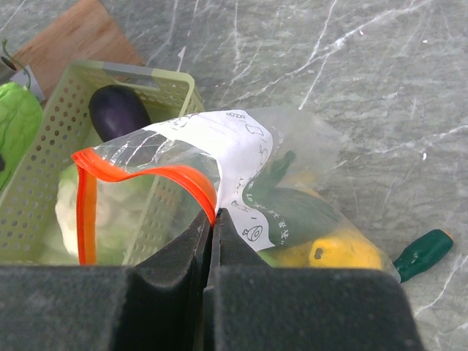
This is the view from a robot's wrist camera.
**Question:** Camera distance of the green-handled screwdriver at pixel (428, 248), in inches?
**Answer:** 12.1 in.

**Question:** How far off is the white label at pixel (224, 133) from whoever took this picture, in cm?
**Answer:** The white label at pixel (224, 133) sits about 15.6 cm away.

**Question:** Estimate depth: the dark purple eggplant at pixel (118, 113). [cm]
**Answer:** That's 40.8 cm.

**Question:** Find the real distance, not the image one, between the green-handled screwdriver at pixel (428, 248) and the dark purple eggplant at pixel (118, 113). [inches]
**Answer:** 15.1 in or so.

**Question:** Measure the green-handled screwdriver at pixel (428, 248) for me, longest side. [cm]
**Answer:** 5.9 cm or so.

